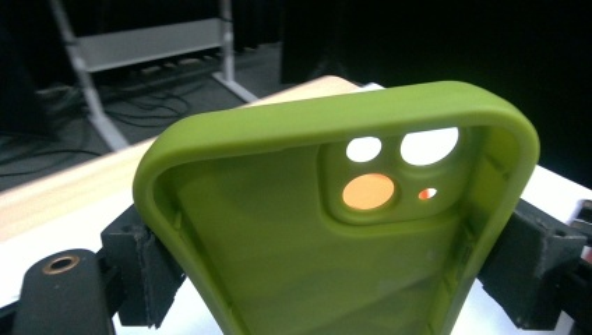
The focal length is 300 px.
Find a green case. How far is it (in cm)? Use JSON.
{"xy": [303, 264], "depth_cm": 8.7}
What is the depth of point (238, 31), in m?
2.122
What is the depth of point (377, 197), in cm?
8.1
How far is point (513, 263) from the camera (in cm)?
7.2
